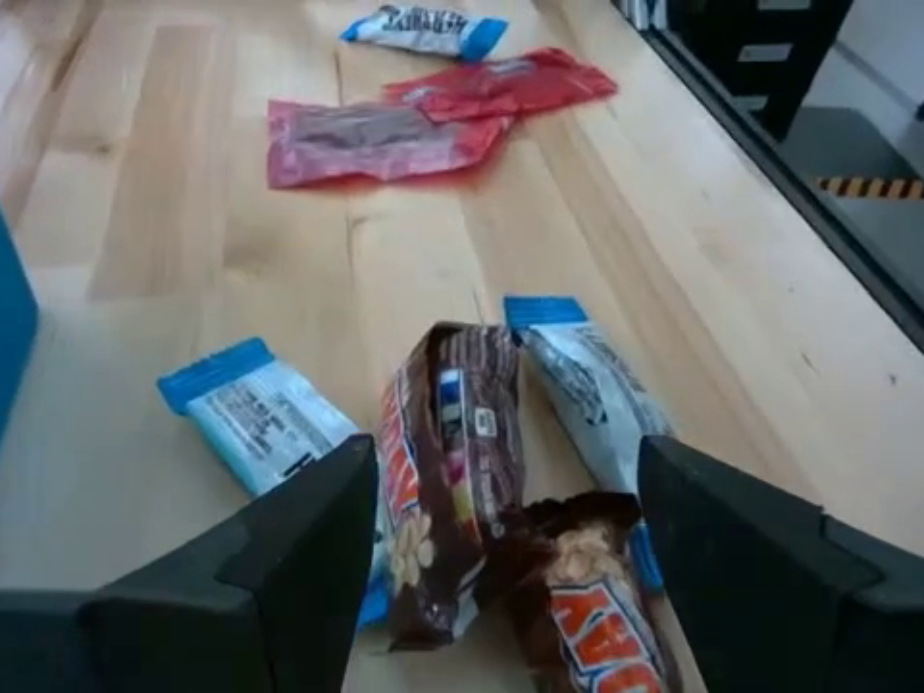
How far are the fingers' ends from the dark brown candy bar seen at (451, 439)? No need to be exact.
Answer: 0.03m
